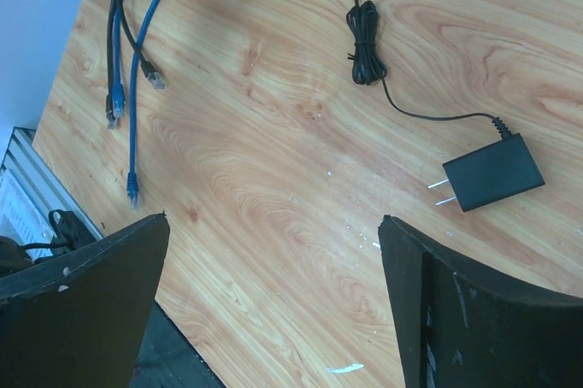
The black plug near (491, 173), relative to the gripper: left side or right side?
Right
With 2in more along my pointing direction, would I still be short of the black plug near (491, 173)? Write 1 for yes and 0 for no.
1
